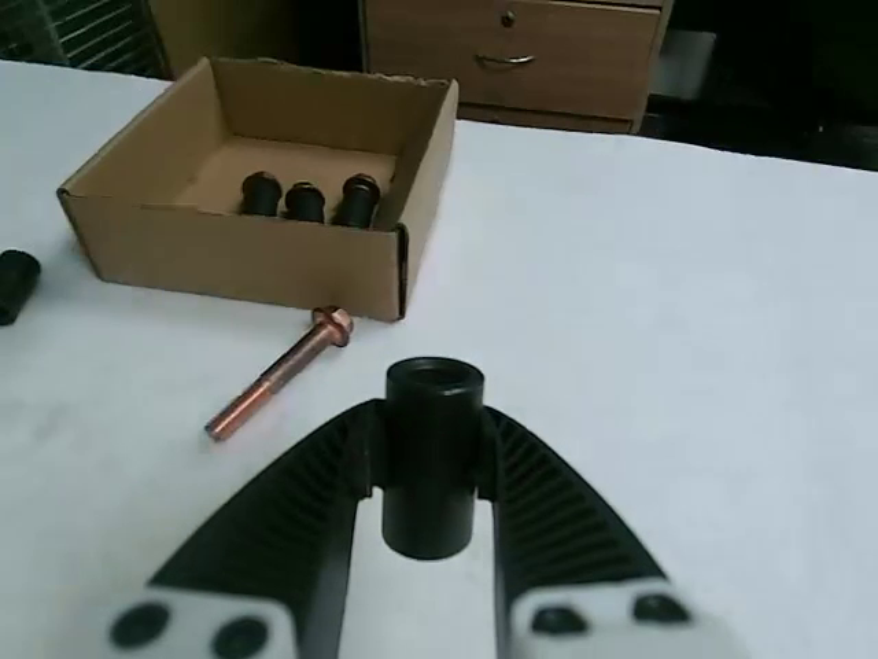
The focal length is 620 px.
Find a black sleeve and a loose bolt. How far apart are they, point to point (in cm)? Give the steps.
Black sleeve: pixel (431, 412), depth ≈ 12.3 cm
Loose bolt: pixel (281, 374), depth ≈ 25.0 cm
Difference in the image plane ≈ 6.5 cm
Depth difference = 25.0 - 12.3 = 12.7 cm
Distance = √(difference in the image plane² + depth difference²) = √(6.5² + 12.7²) = 14.3 cm
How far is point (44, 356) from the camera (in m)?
0.262
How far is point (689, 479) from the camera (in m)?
0.231
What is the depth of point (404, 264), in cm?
26.5
